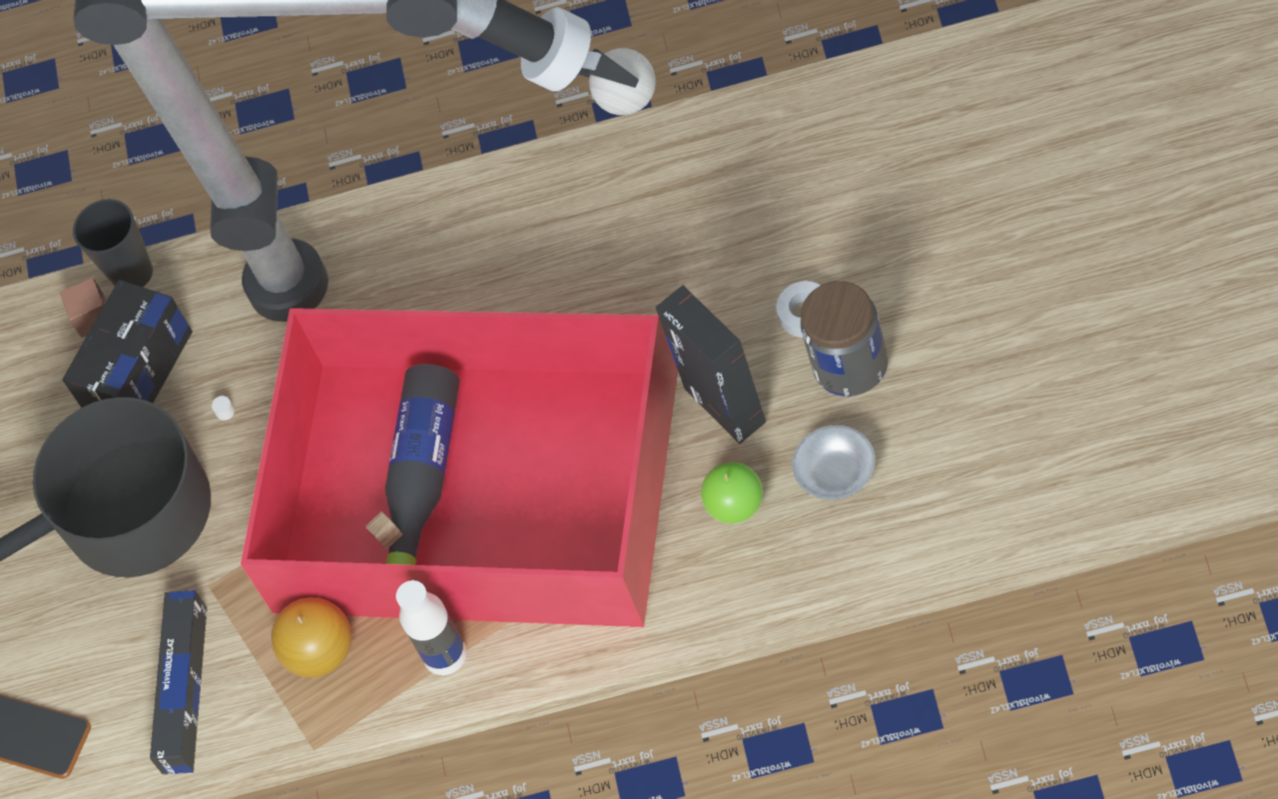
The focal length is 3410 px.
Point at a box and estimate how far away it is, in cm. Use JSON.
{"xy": [179, 682], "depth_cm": 351.5}
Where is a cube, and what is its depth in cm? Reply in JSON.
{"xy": [83, 305], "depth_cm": 376.5}
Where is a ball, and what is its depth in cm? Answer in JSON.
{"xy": [621, 93], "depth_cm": 340.6}
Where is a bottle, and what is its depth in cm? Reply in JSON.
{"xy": [430, 629], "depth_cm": 342.4}
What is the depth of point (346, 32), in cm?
502.2
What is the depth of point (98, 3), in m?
3.238
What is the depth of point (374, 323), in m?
3.611
